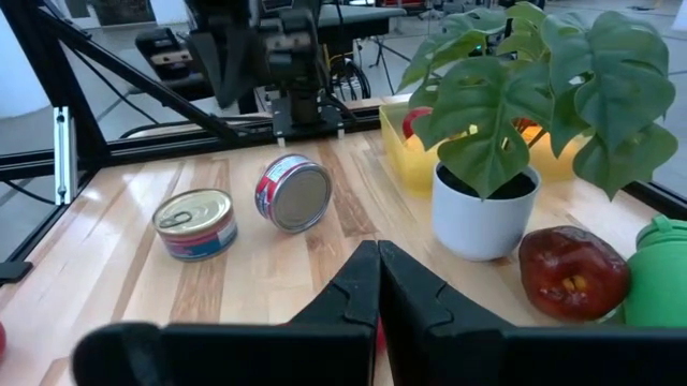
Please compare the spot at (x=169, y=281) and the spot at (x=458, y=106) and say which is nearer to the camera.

The spot at (x=458, y=106).

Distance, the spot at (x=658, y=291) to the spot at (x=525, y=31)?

21 centimeters.

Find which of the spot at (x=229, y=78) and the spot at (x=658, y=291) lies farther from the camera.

The spot at (x=229, y=78).

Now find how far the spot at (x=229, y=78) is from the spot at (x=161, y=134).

38 centimeters.

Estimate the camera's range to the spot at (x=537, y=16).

27 centimeters.

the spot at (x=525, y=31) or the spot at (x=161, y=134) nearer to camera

The spot at (x=525, y=31).

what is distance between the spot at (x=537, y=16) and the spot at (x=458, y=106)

12 centimeters.

